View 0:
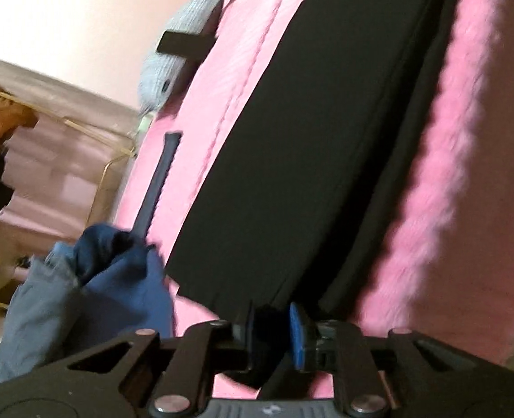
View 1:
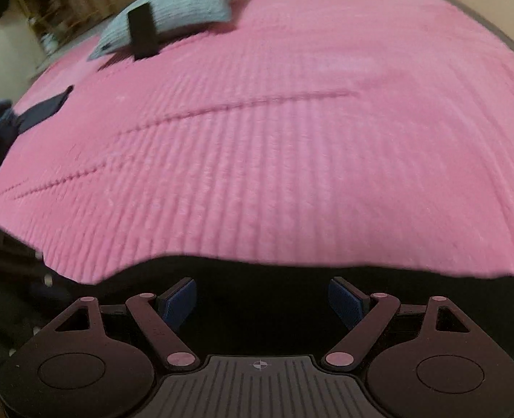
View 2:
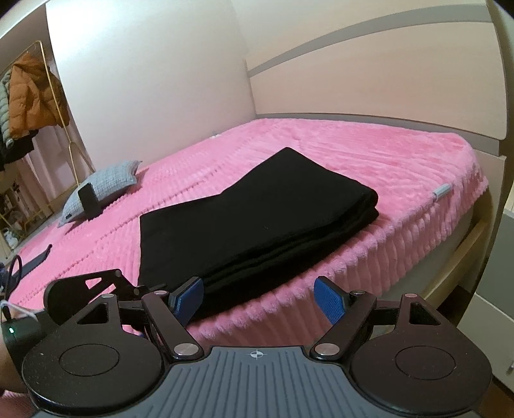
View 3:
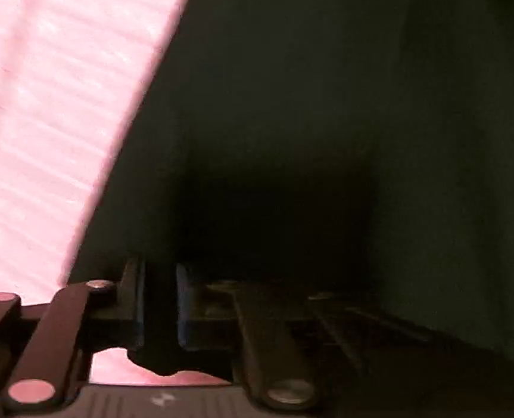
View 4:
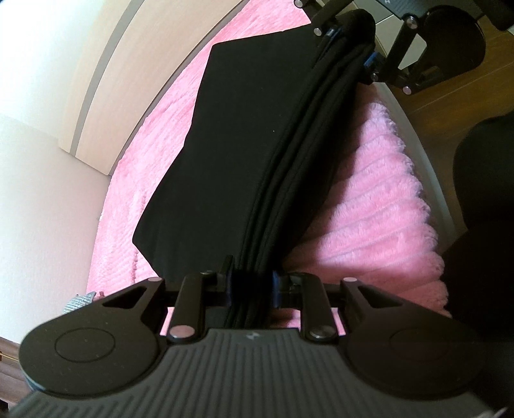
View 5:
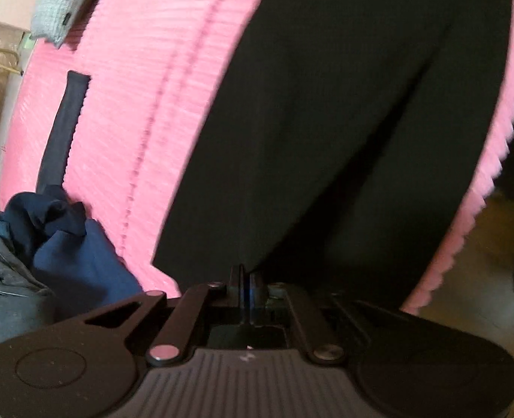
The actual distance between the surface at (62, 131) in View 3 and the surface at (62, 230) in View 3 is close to 4.7 cm.
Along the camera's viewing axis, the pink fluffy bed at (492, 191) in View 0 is 15.9 cm out.
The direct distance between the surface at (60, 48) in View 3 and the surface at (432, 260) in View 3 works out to 19.6 cm.
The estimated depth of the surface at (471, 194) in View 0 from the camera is 15.3 cm.
